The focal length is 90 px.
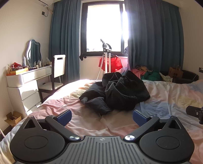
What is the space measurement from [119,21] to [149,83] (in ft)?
5.617

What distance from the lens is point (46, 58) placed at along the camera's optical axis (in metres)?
1.681

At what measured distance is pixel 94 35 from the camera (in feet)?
6.153

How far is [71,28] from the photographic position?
5.475ft

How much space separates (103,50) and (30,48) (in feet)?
4.490

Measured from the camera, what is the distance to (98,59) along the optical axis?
6.188 feet

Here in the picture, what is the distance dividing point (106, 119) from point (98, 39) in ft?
6.323

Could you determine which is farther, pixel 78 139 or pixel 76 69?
pixel 76 69

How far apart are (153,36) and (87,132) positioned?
1.997 m

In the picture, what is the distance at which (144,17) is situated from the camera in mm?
1364

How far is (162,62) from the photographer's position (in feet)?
5.353

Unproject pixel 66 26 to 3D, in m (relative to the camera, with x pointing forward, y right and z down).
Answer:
(1.658, -0.794, -1.359)

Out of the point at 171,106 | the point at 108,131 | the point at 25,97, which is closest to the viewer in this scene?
the point at 108,131

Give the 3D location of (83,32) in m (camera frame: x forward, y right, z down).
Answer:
(1.852, -0.439, -1.266)

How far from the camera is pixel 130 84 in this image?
592 mm

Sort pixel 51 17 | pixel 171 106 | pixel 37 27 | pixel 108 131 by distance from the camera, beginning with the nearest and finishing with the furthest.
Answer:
1. pixel 108 131
2. pixel 171 106
3. pixel 37 27
4. pixel 51 17

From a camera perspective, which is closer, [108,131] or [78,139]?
[78,139]

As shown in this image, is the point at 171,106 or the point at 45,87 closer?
the point at 171,106

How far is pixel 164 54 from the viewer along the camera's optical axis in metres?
1.577

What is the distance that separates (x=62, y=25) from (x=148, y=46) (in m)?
1.937

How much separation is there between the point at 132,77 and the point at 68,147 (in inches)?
26.72

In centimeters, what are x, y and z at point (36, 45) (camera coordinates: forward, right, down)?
(138.6, -130.7, -83.9)

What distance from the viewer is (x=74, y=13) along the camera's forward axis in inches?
60.46
